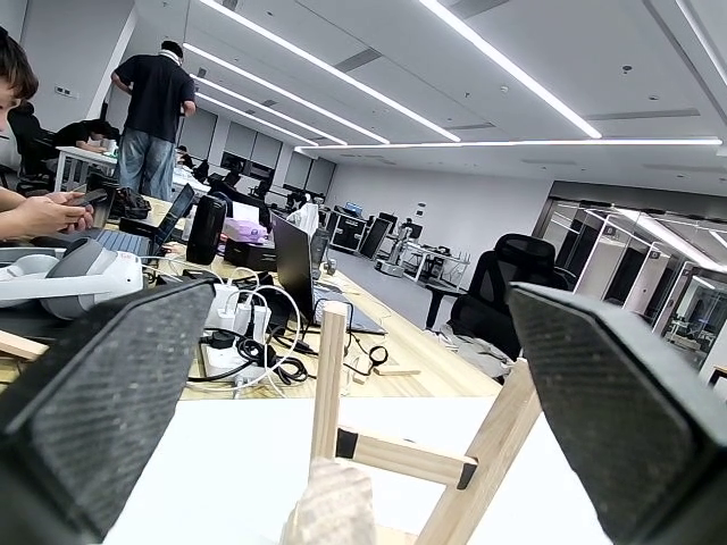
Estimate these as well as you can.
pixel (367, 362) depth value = 30.4 in
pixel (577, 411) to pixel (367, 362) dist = 28.5 in
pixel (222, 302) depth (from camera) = 24.7 in
